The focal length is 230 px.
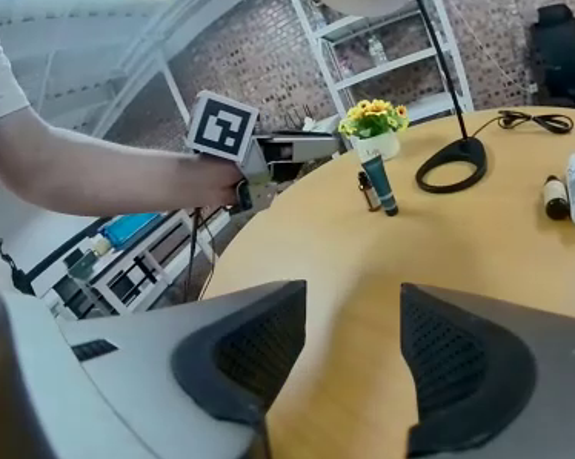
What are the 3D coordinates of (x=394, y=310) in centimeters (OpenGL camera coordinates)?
(11.7, -10.0, -25.4)

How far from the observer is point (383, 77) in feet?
5.87

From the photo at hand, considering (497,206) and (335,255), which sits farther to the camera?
(335,255)

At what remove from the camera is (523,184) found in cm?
24.1

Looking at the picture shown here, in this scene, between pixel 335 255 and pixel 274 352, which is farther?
pixel 335 255

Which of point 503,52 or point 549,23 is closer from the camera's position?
point 549,23

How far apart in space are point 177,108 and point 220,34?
1.30m

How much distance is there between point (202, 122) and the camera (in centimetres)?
24.2

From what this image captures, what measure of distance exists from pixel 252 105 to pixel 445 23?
7.331 feet

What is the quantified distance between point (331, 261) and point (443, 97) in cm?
198.1

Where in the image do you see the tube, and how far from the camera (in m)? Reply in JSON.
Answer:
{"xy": [383, 188], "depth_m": 0.366}

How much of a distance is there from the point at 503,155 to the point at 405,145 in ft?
1.09

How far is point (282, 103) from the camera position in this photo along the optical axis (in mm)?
2410

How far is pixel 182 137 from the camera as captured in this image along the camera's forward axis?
339.8 cm

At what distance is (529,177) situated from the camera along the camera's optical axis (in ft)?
0.78

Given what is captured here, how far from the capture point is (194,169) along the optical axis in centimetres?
28.4

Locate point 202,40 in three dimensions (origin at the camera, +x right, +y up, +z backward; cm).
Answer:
(-123.9, 222.5, -234.6)

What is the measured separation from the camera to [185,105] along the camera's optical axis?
2.98 m
